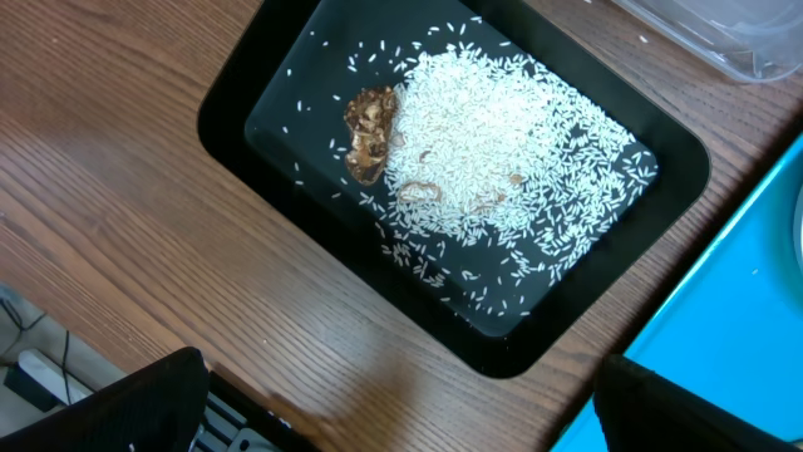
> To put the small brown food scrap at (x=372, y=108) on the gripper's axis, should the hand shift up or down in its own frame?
Move up.
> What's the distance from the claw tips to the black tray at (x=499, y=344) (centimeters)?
roughly 21 cm
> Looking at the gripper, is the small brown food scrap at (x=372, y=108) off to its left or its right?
Left, as far as I can tell.
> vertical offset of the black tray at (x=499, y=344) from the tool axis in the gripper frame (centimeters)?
You'd move 13 cm down.
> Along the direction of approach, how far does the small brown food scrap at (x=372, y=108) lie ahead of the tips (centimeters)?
Looks like 19 cm.
